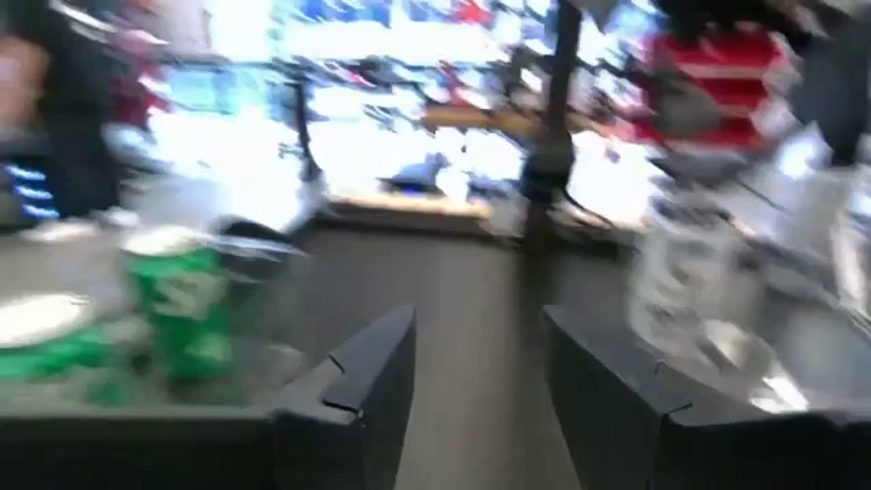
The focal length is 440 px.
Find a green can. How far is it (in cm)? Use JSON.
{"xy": [173, 267], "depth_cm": 34.0}
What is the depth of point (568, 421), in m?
0.088
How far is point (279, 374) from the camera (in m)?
0.400
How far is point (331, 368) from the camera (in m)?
0.070
